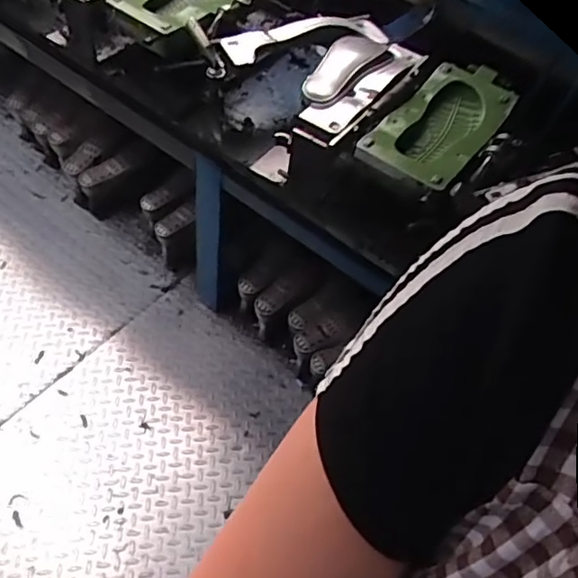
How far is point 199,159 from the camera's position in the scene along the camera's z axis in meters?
1.380

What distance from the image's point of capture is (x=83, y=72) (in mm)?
1499

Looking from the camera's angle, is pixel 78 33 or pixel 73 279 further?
pixel 73 279

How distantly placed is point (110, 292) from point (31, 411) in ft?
1.474

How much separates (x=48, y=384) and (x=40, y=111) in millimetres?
1106

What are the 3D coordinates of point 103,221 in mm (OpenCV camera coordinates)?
(-621, -227, 2006)

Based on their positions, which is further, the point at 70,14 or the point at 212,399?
the point at 212,399

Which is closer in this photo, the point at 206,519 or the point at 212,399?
the point at 206,519

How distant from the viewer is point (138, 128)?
1464mm

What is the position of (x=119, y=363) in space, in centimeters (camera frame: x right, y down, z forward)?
(-47.8, 20.9, 169.2)

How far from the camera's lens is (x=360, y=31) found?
1299mm

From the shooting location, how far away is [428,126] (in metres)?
1.183

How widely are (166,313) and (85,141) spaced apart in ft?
2.301

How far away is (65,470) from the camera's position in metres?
1.480

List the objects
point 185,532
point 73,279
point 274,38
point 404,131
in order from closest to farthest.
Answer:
1. point 404,131
2. point 274,38
3. point 185,532
4. point 73,279

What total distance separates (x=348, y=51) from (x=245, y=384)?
36.42 inches

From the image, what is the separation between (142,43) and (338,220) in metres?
0.573

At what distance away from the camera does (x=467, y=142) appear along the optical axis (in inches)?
44.58

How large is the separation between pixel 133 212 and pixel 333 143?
3.649 feet

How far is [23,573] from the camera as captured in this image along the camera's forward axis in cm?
132.4

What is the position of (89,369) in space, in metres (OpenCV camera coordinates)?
(-0.554, 0.224, 1.667)

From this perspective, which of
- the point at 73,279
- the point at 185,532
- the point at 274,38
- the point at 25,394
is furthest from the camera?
the point at 73,279

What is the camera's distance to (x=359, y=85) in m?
1.191
